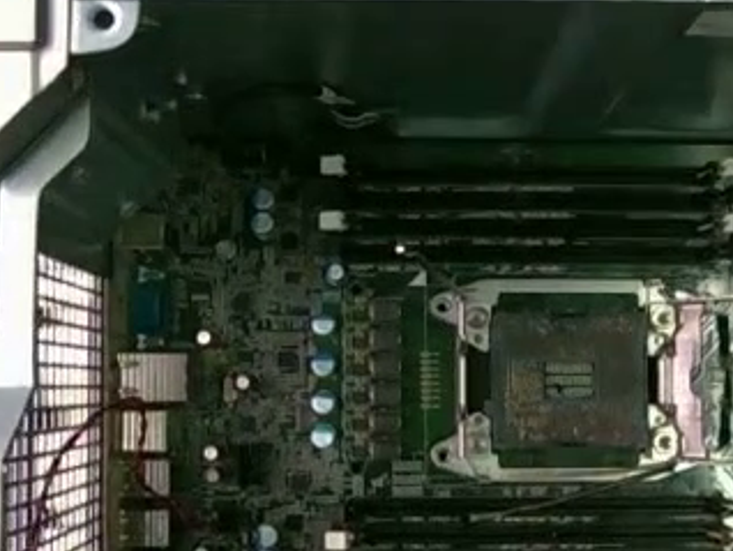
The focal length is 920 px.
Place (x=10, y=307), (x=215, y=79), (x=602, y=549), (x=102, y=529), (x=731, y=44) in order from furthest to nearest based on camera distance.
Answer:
(x=602, y=549) > (x=102, y=529) > (x=215, y=79) > (x=731, y=44) > (x=10, y=307)

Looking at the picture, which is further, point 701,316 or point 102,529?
point 701,316

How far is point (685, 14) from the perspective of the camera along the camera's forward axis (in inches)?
8.55

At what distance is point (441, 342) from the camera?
1.126 feet

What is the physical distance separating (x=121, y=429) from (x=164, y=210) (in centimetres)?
8.7

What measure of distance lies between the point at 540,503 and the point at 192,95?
18.9cm

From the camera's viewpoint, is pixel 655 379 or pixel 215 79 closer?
pixel 215 79

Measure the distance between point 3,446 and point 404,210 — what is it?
189mm

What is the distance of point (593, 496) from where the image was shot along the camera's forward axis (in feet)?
1.094

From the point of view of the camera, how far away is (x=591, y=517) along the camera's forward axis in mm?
332

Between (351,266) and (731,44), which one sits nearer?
(731,44)

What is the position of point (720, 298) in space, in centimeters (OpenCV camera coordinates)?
(13.5, 0.9, 34.2)

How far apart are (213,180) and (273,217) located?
0.027 metres

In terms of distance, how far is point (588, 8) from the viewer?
20.8 cm

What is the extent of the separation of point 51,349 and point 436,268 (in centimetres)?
14.6

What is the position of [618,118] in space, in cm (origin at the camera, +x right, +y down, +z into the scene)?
(9.0, -5.5, 32.5)

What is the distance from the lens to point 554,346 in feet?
1.116

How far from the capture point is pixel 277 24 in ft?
0.730

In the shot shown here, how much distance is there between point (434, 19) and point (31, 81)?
0.092 metres

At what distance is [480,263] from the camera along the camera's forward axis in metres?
0.346

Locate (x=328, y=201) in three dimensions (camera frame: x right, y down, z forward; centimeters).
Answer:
(-1.4, -2.6, 33.8)

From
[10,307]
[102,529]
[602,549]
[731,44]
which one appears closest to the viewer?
[10,307]

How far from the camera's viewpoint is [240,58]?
25.7 cm
